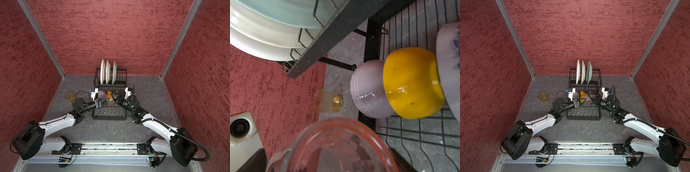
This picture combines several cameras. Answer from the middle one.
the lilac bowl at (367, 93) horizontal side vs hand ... right
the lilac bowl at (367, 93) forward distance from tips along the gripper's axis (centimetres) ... 15.2
